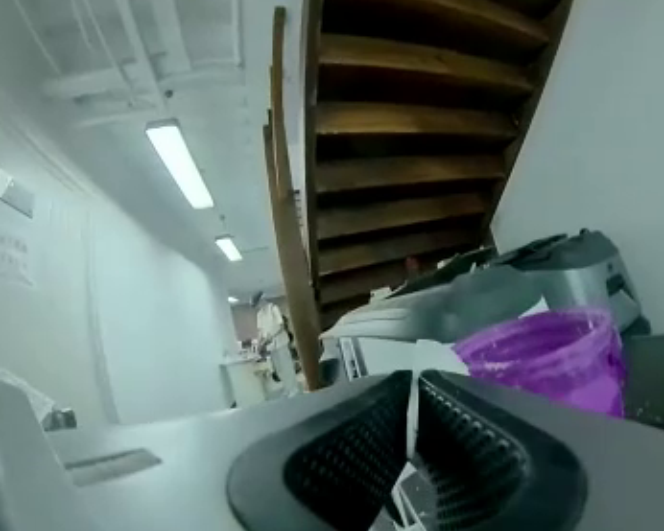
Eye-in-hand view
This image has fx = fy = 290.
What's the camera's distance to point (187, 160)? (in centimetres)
192 cm
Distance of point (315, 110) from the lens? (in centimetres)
103 cm
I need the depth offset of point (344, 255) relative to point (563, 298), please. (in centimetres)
87 cm
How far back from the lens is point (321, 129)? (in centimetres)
109 cm
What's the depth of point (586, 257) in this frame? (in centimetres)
80 cm
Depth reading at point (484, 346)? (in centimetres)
28 cm
